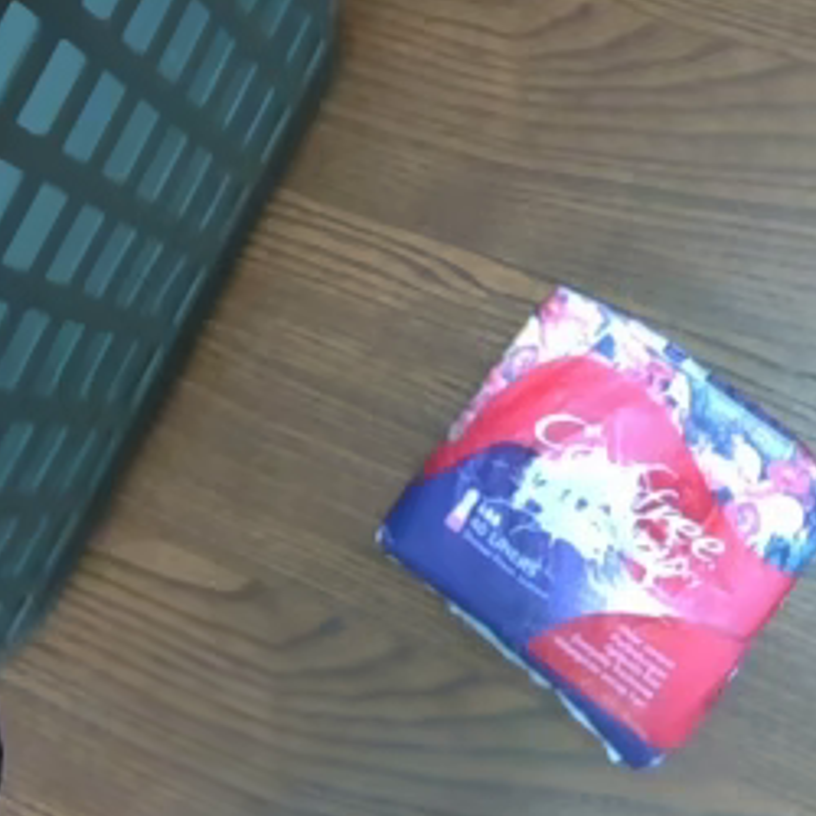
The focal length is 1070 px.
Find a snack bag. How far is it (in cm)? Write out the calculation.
Location: (612, 520)
Edge pixels: (466, 412), (751, 635)
Apparent size = sqrt((751 - 466)^2 + (635 - 412)^2) = 362 px
Physical size: about 12.9 cm
Depth = focal length * physical size / apparent size = 1070 * 12.9 / 362 = 38.1 cm
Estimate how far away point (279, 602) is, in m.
0.445
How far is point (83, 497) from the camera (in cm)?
42.3
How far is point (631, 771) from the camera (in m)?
0.413
